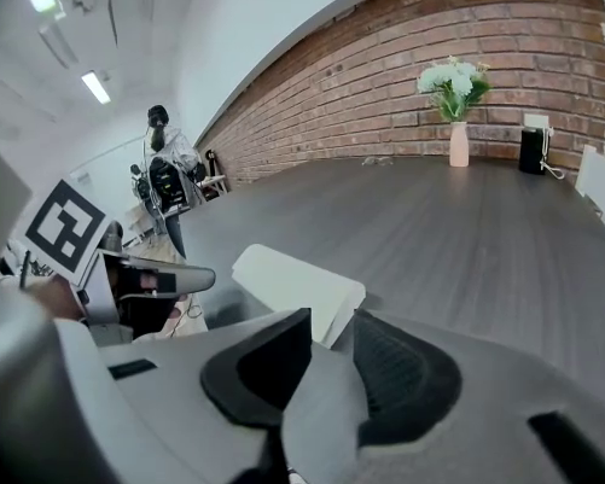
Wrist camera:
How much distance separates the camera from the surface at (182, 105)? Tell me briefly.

Looks like 2613 mm.

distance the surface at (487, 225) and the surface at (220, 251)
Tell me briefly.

Best guess: 444 mm.

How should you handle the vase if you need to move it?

Grip it gently around its body and keep it upright so it doesn't tip over.

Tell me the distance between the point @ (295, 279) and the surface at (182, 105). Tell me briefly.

It comes to 4186 mm.

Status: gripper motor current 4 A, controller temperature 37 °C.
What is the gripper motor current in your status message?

The gripper motor current is 4 A.

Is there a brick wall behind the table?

Yes, there is.

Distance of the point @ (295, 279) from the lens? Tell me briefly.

The camera is 180 mm from the point @ (295, 279).

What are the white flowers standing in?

A pink vase

